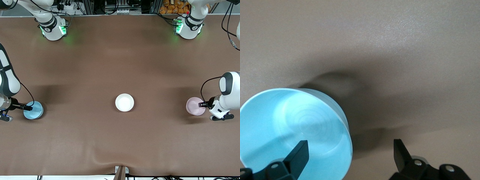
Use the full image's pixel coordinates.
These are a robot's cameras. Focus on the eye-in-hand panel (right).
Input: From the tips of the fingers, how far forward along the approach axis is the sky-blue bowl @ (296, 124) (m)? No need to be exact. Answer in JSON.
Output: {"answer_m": 0.02}
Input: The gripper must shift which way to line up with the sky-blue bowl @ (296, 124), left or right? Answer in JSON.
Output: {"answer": "left"}
